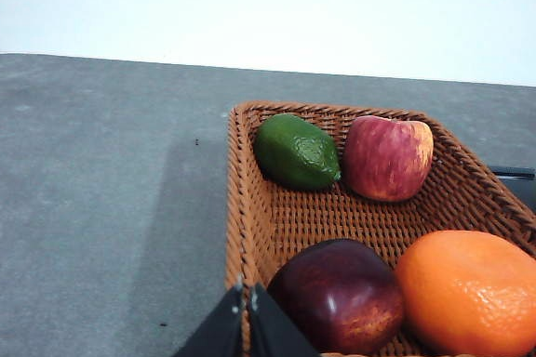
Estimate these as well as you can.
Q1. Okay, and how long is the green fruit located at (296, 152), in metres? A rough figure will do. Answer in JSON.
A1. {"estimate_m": 0.08}

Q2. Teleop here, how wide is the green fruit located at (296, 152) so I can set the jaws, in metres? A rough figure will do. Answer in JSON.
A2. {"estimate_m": 0.06}

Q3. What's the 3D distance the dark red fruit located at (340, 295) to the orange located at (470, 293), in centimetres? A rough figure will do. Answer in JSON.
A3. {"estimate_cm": 7}

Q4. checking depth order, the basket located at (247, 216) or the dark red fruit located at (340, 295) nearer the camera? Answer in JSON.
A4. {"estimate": "dark red fruit"}

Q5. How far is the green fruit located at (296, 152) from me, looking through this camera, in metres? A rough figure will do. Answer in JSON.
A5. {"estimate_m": 0.35}

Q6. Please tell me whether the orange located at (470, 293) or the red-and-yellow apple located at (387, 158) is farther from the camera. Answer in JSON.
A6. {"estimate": "red-and-yellow apple"}

